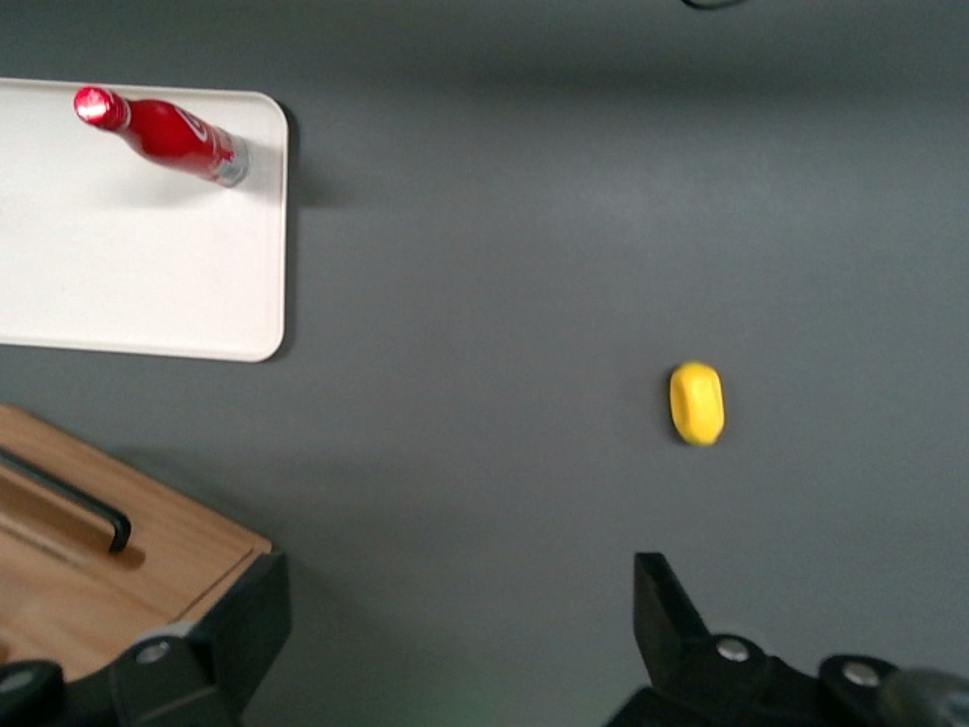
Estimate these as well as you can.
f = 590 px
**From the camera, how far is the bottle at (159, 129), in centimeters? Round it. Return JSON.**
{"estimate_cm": 44}

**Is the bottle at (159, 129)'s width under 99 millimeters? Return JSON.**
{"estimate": true}

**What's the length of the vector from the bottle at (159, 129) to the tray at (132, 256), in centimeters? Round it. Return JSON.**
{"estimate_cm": 20}

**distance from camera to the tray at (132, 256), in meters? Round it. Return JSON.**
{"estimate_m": 0.59}

